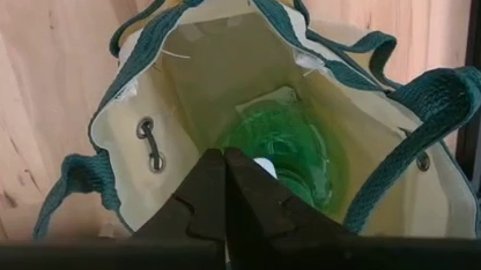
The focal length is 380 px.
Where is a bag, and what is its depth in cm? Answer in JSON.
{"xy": [224, 47], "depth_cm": 26.8}
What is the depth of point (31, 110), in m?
0.269
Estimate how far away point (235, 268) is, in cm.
8.5
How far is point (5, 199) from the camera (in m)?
0.289
